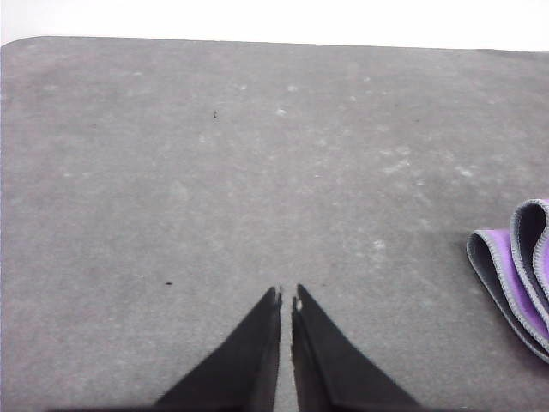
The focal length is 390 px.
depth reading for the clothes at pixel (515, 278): 24.9 cm
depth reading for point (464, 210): 33.5 cm
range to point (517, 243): 26.1 cm
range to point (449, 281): 27.2 cm
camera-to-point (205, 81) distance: 53.6 cm
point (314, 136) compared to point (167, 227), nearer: point (167, 227)
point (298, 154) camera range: 39.6 cm
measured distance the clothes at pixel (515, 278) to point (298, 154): 22.1 cm
